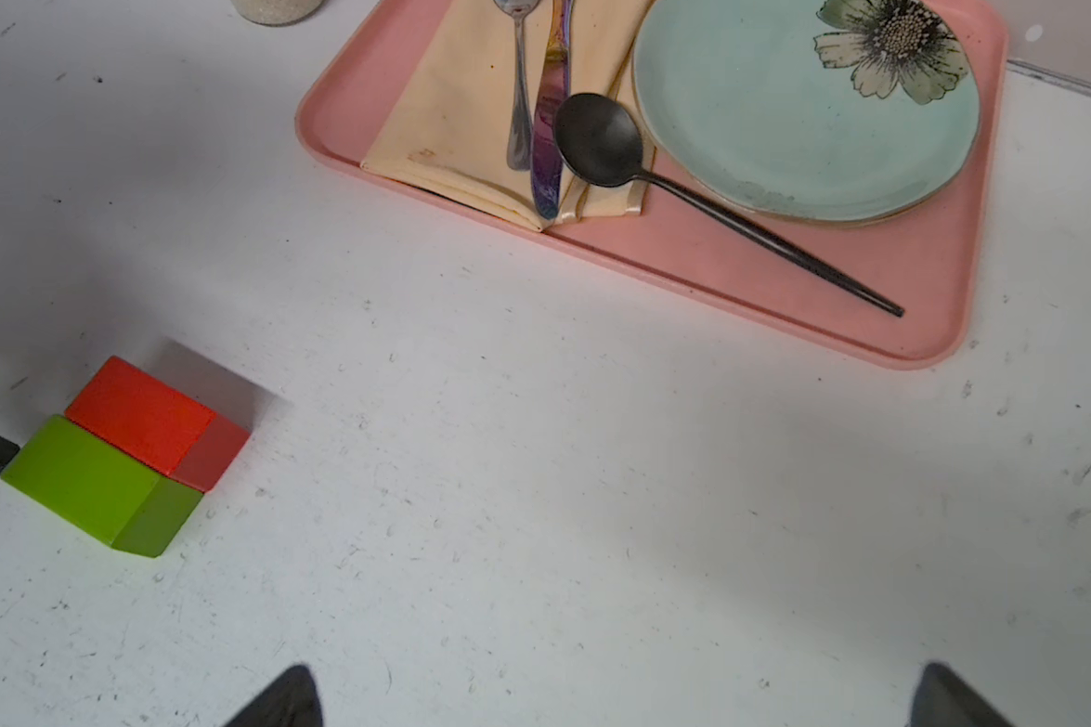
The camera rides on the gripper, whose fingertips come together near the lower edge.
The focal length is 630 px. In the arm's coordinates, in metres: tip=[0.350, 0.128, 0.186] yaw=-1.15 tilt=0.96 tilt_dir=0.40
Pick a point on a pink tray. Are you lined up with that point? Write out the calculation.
Pink tray: at (937, 329)
Going straight down, the gripper lands at: (603, 700)
Error right in the image ≈ 0.167 m
Error up in the image ≈ 0.157 m
Image right, in the arm's axes = (cos(yaw), sin(yaw)) = (cos(-1.15), sin(-1.15)) = (0.408, -0.913)
Image up, in the arm's axes = (-sin(yaw), cos(yaw)) = (0.913, 0.408)
Move = error right × image right + error up × image up = 0.167 × (0.408, -0.913) + 0.157 × (0.913, 0.408) = (0.211, -0.088) m
New position = tip + move = (0.350, 0.128) + (0.211, -0.088) = (0.561, 0.040) m
Distance to move = √(0.211² + (-0.088)²) = 0.229 m
Lined up (within 0.02 m)? 0.229 ≥ 0.02, so no
